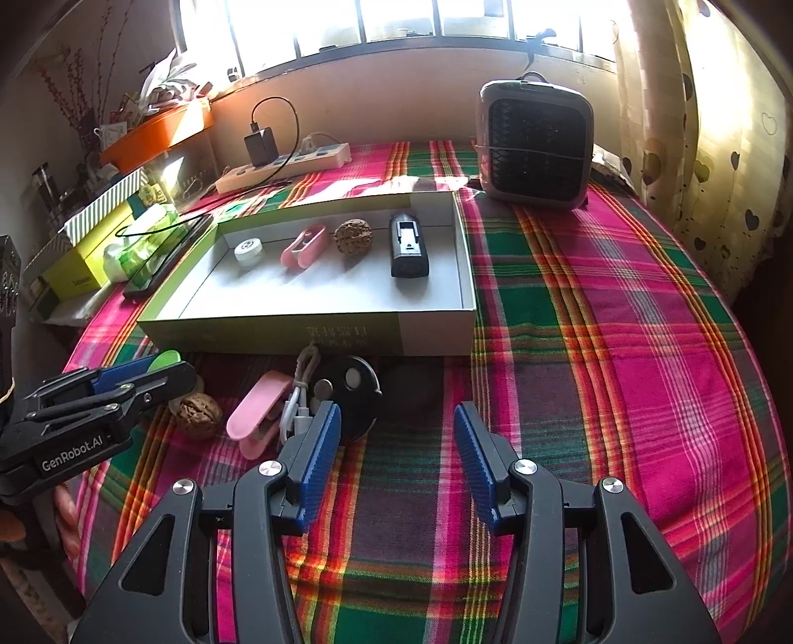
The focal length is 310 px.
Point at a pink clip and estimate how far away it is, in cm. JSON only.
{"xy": [301, 253], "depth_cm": 23.2}
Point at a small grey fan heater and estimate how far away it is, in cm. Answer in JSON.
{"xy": [535, 131], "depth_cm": 21.4}
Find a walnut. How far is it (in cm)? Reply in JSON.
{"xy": [353, 236], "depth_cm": 22.8}
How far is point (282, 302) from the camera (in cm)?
21.9
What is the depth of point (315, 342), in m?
0.169
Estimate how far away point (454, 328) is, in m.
0.152
